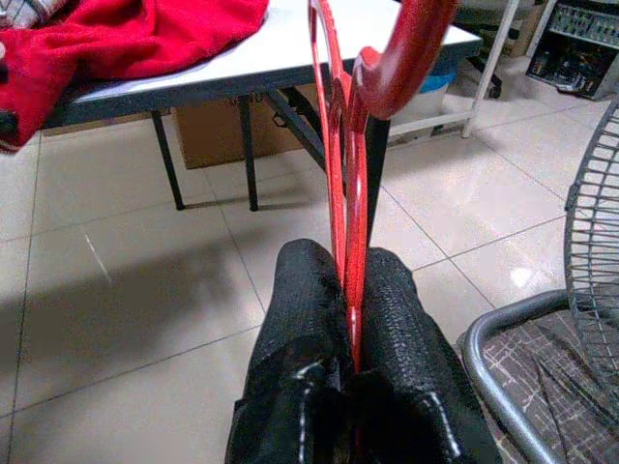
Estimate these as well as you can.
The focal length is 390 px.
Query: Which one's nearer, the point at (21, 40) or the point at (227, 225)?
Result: The point at (21, 40).
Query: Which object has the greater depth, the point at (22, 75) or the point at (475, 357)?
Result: The point at (475, 357).
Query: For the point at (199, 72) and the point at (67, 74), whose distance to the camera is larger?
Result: The point at (199, 72).
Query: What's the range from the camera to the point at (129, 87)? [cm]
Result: 28.7 cm.
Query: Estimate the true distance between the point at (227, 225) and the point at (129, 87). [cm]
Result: 92.8 cm.
